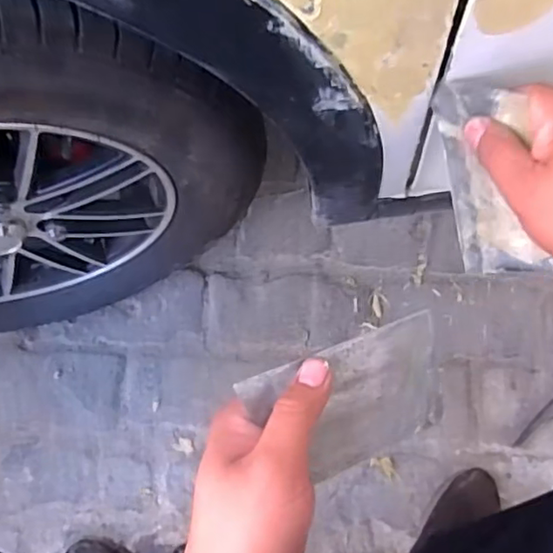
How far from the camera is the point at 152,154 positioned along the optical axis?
55.9 centimetres

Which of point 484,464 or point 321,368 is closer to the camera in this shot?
point 321,368

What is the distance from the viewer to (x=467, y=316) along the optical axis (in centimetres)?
85.5

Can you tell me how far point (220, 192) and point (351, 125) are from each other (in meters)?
0.249

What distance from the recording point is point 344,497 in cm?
78.6

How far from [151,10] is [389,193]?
12.62 inches

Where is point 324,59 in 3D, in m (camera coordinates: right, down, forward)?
(0.028, -0.119, 0.347)

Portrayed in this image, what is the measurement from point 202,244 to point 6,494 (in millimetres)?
439

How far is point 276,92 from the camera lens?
0.374 metres

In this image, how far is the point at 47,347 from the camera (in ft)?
2.828

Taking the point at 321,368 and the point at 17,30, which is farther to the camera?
the point at 17,30

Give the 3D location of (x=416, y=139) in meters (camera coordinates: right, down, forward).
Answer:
(0.108, -0.104, 0.469)

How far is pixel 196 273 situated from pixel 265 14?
2.002 ft

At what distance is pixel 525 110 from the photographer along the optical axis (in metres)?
0.357

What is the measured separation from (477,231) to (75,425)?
0.625 m

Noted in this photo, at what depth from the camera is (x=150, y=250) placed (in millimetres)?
757

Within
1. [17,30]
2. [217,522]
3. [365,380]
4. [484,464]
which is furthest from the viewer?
[484,464]

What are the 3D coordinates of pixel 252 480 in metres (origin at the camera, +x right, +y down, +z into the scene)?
(-0.012, 0.097, 0.277)

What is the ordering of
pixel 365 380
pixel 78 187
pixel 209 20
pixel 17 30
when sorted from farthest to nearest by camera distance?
pixel 78 187, pixel 17 30, pixel 365 380, pixel 209 20

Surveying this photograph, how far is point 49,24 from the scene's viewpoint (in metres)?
0.403

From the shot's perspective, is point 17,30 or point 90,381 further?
point 90,381

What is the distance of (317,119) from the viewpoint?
40.6 centimetres

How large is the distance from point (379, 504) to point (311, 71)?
61.6 cm
